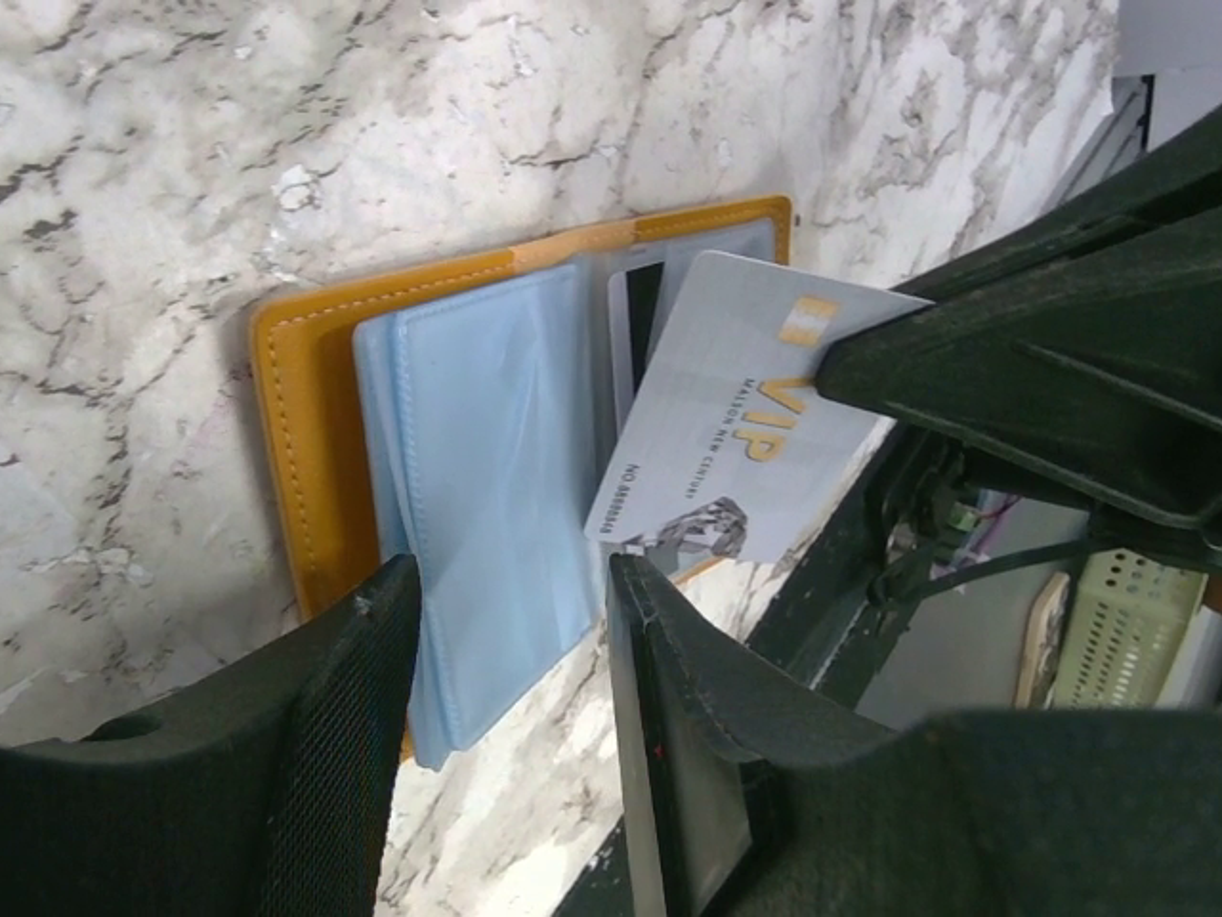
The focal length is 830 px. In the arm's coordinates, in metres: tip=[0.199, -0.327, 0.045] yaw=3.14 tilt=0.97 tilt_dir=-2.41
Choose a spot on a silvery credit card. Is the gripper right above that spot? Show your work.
Silvery credit card: pixel (734, 449)
Spot straight below the gripper: (442, 544)
Error right in the picture ≈ 0.066 m
Error up in the picture ≈ 0.010 m
Picture right, in the arm's axes = (cos(yaw), sin(yaw)) = (cos(3.14), sin(3.14)) = (-1.000, 0.002)
Picture up, in the arm's axes = (-sin(yaw), cos(yaw)) = (-0.002, -1.000)
Move = error right × picture right + error up × picture up = 0.066 × (-1.000, 0.002) + 0.010 × (-0.002, -1.000) = (-0.066, -0.010) m
Goal = tip + move = (0.199, -0.327) + (-0.066, -0.010) = (0.133, -0.337) m
Distance to move = √((-0.066)² + (-0.010)²) = 0.067 m
Lined up (within 0.02 m)? 0.067 ≥ 0.02, so no
